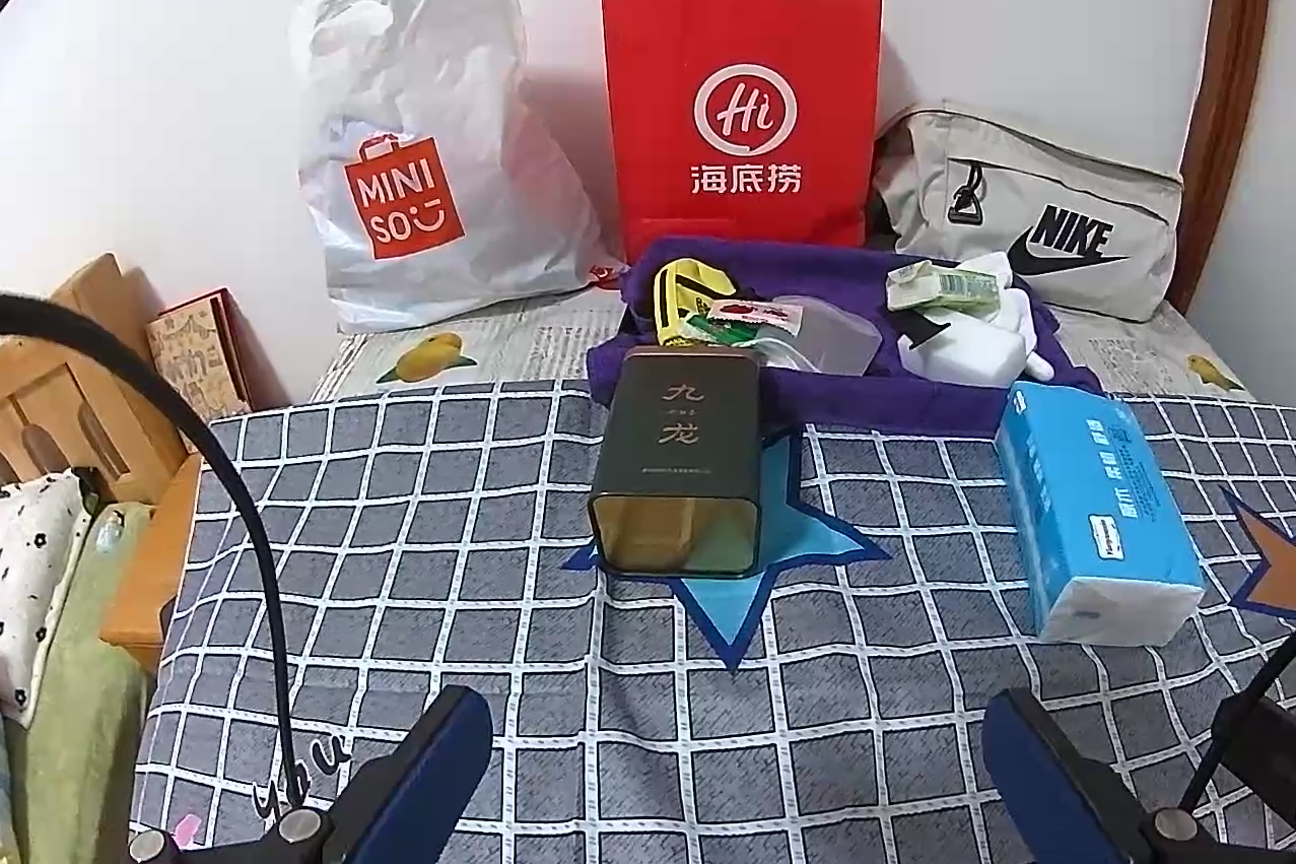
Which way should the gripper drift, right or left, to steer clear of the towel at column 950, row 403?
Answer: left
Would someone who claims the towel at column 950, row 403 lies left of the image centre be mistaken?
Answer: yes
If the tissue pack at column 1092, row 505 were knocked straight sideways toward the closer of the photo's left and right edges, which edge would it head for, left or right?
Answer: right
